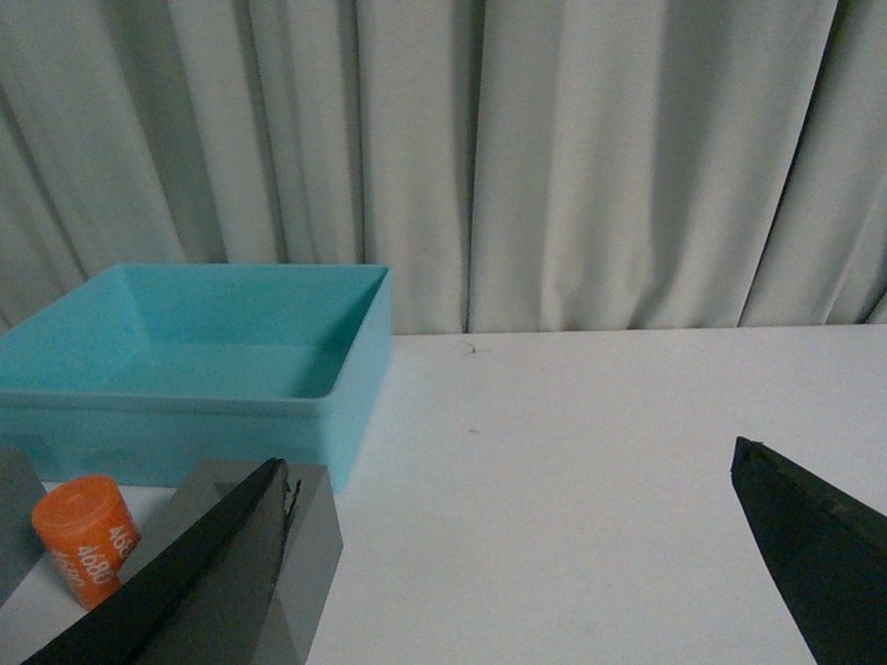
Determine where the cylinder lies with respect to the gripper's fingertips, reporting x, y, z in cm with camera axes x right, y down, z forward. (-21.9, 9.5, 22.3)
